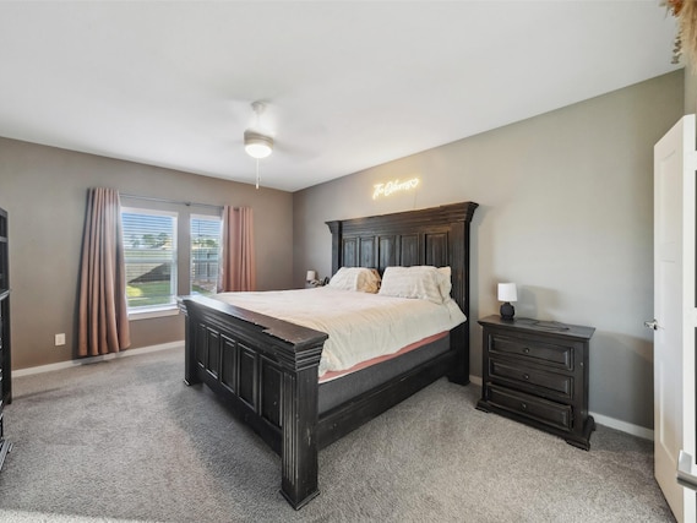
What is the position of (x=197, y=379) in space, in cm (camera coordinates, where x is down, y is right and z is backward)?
(122, -158, -302)

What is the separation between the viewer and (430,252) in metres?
3.56

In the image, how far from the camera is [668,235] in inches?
71.0

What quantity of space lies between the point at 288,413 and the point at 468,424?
1.63 m

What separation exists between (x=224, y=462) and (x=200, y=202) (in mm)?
3745

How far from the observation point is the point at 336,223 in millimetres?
4562

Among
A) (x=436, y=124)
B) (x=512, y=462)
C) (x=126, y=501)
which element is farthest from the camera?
(x=436, y=124)

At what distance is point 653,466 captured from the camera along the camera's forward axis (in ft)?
6.76

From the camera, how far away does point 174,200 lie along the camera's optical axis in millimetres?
4258

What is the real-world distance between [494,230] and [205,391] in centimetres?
334

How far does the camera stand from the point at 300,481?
1.61m

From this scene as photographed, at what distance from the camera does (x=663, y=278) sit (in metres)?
1.85

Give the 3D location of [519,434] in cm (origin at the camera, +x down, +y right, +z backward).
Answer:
(132, 131, -237)

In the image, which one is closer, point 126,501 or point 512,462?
point 126,501

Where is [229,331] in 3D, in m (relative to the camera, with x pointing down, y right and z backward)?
(0.55, -0.94, -2.30)

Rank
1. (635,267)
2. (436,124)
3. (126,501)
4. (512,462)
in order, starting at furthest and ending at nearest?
(436,124) > (635,267) > (512,462) > (126,501)

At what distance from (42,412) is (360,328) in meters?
2.86

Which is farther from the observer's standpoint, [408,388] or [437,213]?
[437,213]

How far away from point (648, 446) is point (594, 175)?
207cm

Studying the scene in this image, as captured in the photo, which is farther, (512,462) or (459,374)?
(459,374)

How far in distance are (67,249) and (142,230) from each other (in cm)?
85

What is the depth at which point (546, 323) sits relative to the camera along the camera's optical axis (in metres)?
2.68

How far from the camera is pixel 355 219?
433 cm
